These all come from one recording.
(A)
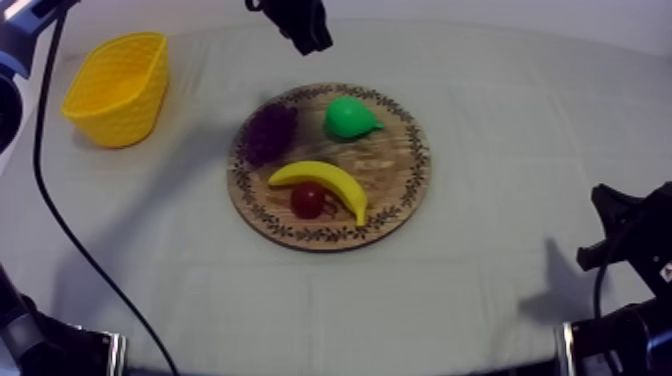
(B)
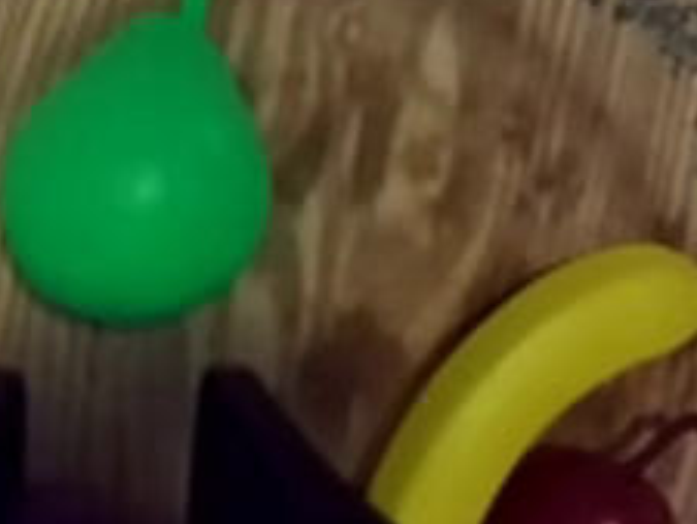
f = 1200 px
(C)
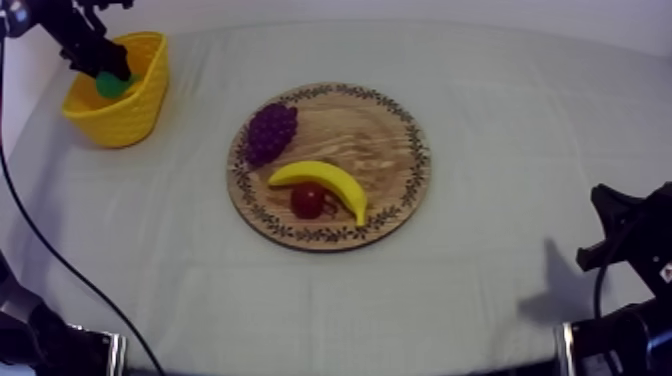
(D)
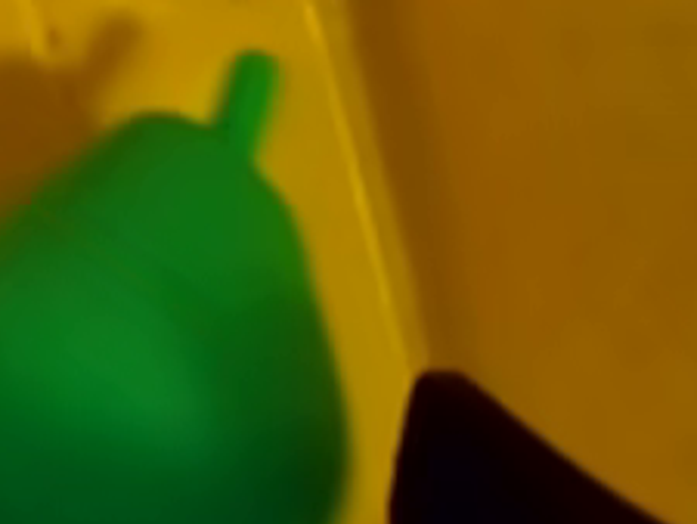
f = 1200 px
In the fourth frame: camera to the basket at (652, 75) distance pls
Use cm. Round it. It's roughly 17 cm from the lens.
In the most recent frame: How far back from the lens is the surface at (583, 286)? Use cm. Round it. Maybe 20 cm.
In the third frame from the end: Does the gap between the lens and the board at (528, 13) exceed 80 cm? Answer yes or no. no
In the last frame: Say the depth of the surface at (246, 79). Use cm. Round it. Close to 20 cm.
